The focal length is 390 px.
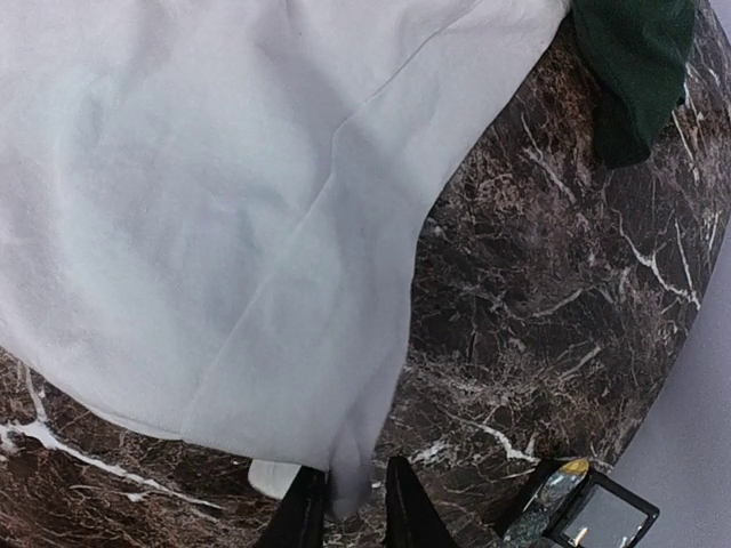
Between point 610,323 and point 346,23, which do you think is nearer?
point 346,23

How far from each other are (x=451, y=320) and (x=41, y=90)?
0.211 metres

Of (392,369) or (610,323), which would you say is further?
(610,323)

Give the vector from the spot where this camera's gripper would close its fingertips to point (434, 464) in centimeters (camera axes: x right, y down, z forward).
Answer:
(4.5, 5.7, 11.1)

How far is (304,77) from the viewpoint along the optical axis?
0.461 feet

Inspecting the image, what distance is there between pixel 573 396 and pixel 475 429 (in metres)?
0.083

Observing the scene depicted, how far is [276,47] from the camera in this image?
13.4cm

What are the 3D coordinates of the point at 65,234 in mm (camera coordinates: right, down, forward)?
(-113, -16, 124)

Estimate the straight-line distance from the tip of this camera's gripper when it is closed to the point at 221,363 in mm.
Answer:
81

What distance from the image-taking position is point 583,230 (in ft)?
0.666

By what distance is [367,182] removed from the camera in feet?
0.517

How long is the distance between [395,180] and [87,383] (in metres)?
0.159

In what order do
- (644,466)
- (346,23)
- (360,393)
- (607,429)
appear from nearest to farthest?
(346,23)
(360,393)
(607,429)
(644,466)

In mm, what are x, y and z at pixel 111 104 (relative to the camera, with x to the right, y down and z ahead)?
(-92, -65, 119)

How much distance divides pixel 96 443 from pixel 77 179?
12.1 cm

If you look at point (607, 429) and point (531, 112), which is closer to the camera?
point (531, 112)

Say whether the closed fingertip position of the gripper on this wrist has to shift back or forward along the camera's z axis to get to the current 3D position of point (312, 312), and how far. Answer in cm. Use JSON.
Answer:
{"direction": "forward", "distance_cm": 6.4}

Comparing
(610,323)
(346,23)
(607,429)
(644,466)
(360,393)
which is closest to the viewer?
(346,23)

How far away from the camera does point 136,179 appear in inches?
5.08

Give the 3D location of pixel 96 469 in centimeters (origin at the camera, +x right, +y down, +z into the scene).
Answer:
(-12.9, 9.7, 14.9)

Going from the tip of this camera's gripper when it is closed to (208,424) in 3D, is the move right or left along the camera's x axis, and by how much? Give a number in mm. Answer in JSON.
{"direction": "left", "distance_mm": 63}

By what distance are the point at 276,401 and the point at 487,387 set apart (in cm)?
11.6

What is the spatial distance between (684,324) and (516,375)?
0.219 m

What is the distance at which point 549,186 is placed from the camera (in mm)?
190

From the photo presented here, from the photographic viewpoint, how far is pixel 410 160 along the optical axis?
16.2cm

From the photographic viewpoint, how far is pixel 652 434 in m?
0.319

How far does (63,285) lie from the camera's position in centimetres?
12.8
